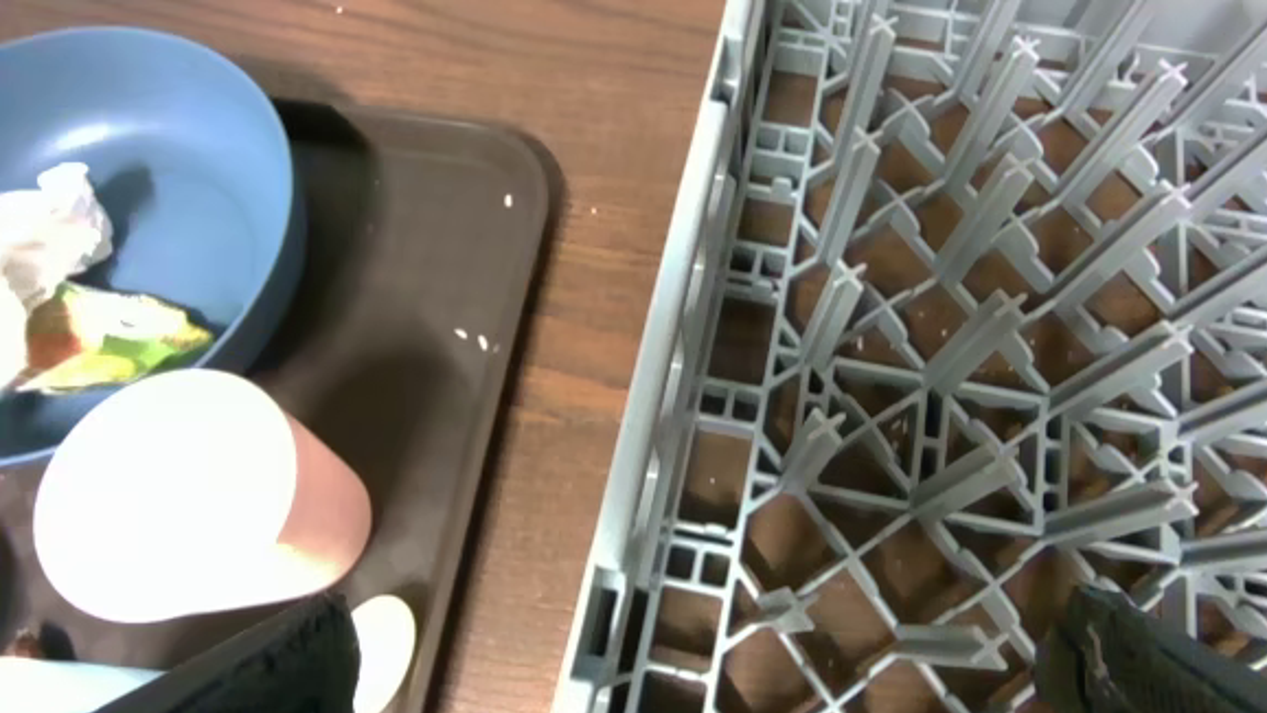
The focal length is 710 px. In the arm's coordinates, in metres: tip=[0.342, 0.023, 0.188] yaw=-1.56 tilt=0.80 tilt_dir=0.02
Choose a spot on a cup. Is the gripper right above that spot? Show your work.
Cup: at (204, 514)
Going straight down, the gripper lands at: (697, 661)
Offset right in the image ≈ -0.147 m
Offset up in the image ≈ 0.039 m
Image right, in the arm's axes = (cos(yaw), sin(yaw)) = (cos(-1.56), sin(-1.56)) = (0.011, -1.000)
Image up, in the arm's axes = (-sin(yaw), cos(yaw)) = (1.000, 0.011)
Move = offset right * image right + offset up * image up = -0.147 * (0.011, -1.000) + 0.039 * (1.000, 0.011) = (0.037, 0.147) m
Goal = tip + move = (0.342, 0.023) + (0.037, 0.147) = (0.379, 0.170) m
Length of the move = sqrt(0.037^2 + 0.147^2) = 0.152 m
Lined up (within 0.02 m)? 0.152 >= 0.02, so no
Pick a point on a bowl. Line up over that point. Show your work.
Bowl: at (121, 99)
Going straight down, the gripper lands at: (697, 661)
Offset right in the image ≈ -0.276 m
Offset up in the image ≈ 0.247 m
Image right, in the arm's axes = (cos(yaw), sin(yaw)) = (cos(-1.56), sin(-1.56)) = (0.011, -1.000)
Image up, in the arm's axes = (-sin(yaw), cos(yaw)) = (1.000, 0.011)
Move = offset right * image right + offset up * image up = -0.276 * (0.011, -1.000) + 0.247 * (1.000, 0.011) = (0.244, 0.279) m
Goal = tip + move = (0.342, 0.023) + (0.244, 0.279) = (0.586, 0.302) m
Length of the move = sqrt(0.244^2 + 0.279^2) = 0.371 m
Lined up to begin with (within 0.02 m)? 0.371 >= 0.02, so no
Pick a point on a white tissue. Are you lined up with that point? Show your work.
White tissue: at (53, 222)
Going straight down, the gripper lands at: (697, 661)
Offset right in the image ≈ -0.273 m
Offset up in the image ≈ 0.169 m
Image right, in the arm's axes = (cos(yaw), sin(yaw)) = (cos(-1.56), sin(-1.56)) = (0.011, -1.000)
Image up, in the arm's axes = (-sin(yaw), cos(yaw)) = (1.000, 0.011)
Move = offset right * image right + offset up * image up = -0.273 * (0.011, -1.000) + 0.169 * (1.000, 0.011) = (0.166, 0.275) m
Goal = tip + move = (0.342, 0.023) + (0.166, 0.275) = (0.508, 0.298) m
Length of the move = sqrt(0.166^2 + 0.275^2) = 0.321 m
Lined up (within 0.02 m)? 0.321 >= 0.02, so no
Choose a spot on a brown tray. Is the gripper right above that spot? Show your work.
Brown tray: at (424, 251)
Going straight down, the gripper lands at: (697, 661)
Offset right in the image ≈ -0.131 m
Offset up in the image ≈ 0.179 m
Image right, in the arm's axes = (cos(yaw), sin(yaw)) = (cos(-1.56), sin(-1.56)) = (0.011, -1.000)
Image up, in the arm's axes = (-sin(yaw), cos(yaw)) = (1.000, 0.011)
Move = offset right * image right + offset up * image up = -0.131 * (0.011, -1.000) + 0.179 * (1.000, 0.011) = (0.178, 0.133) m
Goal = tip + move = (0.342, 0.023) + (0.178, 0.133) = (0.520, 0.156) m
Length of the move = sqrt(0.178^2 + 0.133^2) = 0.222 m
Lined up (within 0.02 m)? 0.222 >= 0.02, so no
